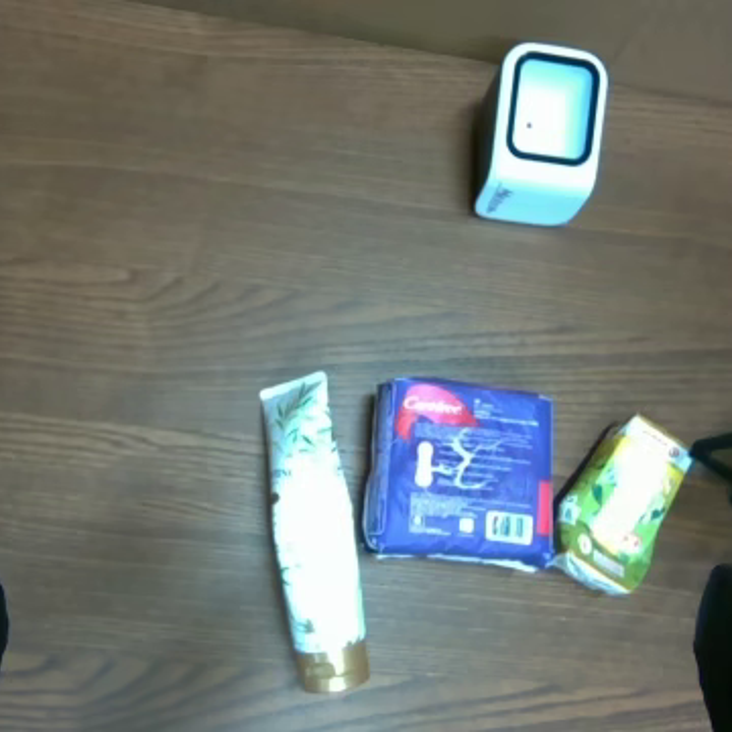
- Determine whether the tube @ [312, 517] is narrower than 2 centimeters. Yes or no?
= No.
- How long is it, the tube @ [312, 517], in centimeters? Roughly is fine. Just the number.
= 21
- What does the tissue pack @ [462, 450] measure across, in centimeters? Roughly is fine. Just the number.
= 12
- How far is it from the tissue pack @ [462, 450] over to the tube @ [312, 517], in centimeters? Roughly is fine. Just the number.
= 11
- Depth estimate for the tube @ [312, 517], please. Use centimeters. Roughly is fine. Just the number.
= 44
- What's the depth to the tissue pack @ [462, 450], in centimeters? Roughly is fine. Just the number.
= 46
